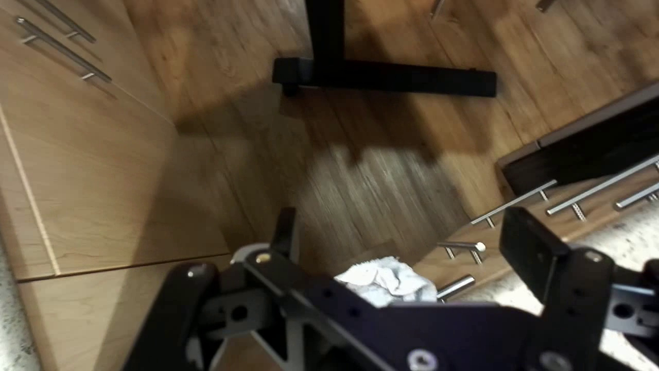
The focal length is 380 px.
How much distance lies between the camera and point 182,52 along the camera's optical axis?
1237mm

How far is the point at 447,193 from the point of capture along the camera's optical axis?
115.0cm

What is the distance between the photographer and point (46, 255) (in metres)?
0.403

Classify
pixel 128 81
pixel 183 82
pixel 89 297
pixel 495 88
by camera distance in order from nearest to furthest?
pixel 89 297, pixel 128 81, pixel 495 88, pixel 183 82

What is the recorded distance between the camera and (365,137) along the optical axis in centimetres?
118.0

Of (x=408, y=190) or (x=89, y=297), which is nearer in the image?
(x=89, y=297)

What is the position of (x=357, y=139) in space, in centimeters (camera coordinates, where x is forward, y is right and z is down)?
(118.0, 7.9, -14.5)

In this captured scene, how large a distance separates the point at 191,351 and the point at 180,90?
127.1 cm

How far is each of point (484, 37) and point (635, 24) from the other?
0.482 meters

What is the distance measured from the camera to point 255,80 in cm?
121.7

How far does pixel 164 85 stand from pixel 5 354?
3.513 feet

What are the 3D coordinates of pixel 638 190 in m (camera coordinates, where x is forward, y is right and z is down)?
(0.350, 0.284, 0.004)

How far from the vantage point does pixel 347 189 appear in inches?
45.71

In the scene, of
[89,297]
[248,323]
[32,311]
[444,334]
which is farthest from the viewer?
[89,297]

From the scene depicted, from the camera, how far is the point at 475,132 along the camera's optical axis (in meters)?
1.170

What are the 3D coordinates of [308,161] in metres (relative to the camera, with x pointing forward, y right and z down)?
(1.176, -0.072, -0.077)

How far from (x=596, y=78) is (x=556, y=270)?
1371 millimetres

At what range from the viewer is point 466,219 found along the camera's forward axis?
44.83 inches

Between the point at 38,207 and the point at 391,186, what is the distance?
89.5 cm

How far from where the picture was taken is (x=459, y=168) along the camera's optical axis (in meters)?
1.158

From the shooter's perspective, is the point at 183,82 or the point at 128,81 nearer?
the point at 128,81

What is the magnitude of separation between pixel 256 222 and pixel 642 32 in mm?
1361

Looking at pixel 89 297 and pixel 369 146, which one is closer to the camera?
pixel 89 297
